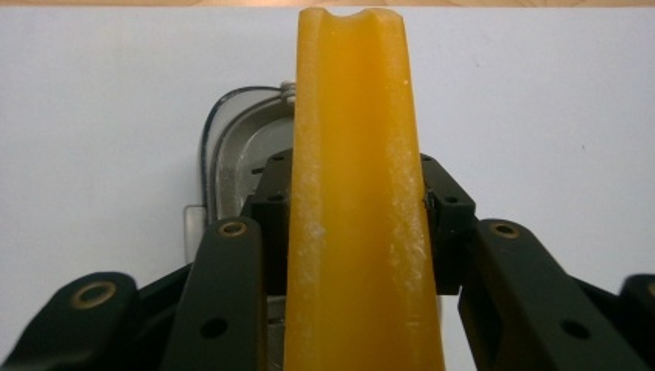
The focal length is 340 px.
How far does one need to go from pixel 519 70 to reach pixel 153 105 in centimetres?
25.8

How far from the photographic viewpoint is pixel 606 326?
5.2cm

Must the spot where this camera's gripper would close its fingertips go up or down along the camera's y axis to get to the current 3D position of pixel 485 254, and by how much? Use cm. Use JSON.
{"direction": "down", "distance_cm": 1.9}

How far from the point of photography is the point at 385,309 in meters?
0.07

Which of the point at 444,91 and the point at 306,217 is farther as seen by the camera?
the point at 444,91

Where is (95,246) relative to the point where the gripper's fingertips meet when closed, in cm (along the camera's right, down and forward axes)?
(-10.7, 3.1, 3.9)

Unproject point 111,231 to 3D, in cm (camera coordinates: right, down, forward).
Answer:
(-9.8, 2.0, 15.1)

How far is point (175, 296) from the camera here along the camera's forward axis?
0.232ft

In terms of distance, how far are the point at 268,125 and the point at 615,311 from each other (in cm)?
12.2

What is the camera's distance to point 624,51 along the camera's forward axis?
0.30m

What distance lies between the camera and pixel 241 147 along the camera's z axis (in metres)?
0.13

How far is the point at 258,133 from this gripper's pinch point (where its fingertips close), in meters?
0.05

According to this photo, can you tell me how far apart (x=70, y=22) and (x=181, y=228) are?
124mm

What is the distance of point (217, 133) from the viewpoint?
0.13 meters

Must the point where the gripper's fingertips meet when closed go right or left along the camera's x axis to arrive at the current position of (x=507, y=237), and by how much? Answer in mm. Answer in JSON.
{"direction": "right", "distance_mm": 35}

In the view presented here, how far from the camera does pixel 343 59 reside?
0.296 feet

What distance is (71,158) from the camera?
15.5 cm

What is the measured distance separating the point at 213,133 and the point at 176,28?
3.94 inches

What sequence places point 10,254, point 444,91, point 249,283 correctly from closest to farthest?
point 249,283 → point 10,254 → point 444,91

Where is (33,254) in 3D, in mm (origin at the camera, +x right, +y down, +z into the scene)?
(-124, 29, 140)

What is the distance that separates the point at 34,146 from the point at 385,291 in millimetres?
173

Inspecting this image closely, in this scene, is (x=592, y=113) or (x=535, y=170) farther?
(x=592, y=113)

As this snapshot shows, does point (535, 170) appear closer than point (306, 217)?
No

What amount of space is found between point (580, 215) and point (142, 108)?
0.28 metres

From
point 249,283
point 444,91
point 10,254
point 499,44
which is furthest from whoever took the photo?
point 499,44

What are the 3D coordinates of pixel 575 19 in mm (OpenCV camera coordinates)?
(222, -149, 298)

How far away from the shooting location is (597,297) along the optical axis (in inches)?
2.63
